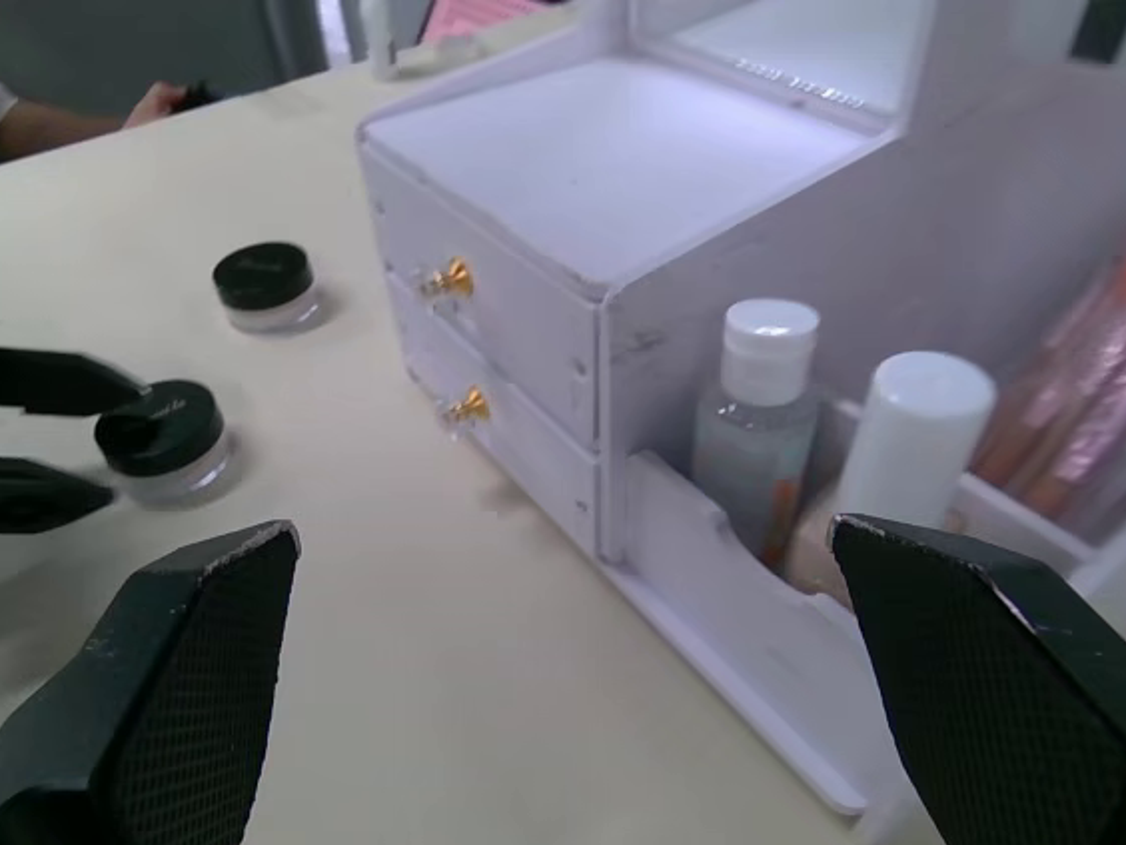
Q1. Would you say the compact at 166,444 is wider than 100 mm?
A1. No

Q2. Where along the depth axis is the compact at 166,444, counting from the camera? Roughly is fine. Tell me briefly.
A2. Roughly 318 mm from the viewpoint.

